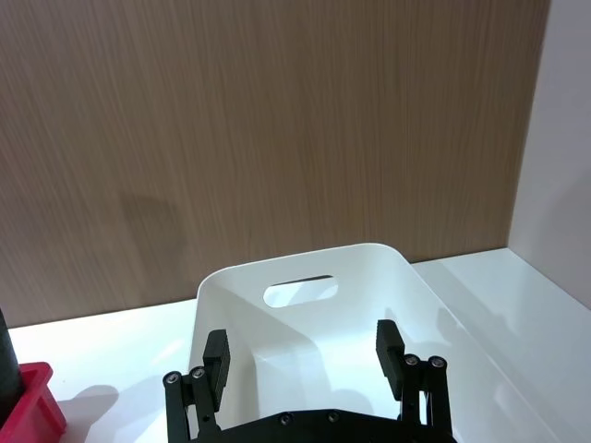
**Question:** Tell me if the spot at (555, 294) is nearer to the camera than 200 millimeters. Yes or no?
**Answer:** No

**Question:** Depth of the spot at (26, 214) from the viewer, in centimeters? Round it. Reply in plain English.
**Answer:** The spot at (26, 214) is at a depth of 44 centimeters.

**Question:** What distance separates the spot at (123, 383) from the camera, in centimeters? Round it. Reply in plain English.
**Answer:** The spot at (123, 383) lies at roughly 40 centimeters from the camera.

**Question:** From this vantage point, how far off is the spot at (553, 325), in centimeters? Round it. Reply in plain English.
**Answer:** The distance between the lens and the spot at (553, 325) is 40 centimeters.

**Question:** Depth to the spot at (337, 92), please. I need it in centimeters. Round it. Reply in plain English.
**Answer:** Measured from the camera, the spot at (337, 92) is 42 centimeters away.

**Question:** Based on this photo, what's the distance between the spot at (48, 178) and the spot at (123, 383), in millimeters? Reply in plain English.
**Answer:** A straight line from the spot at (48, 178) to the spot at (123, 383) would be 252 millimeters long.

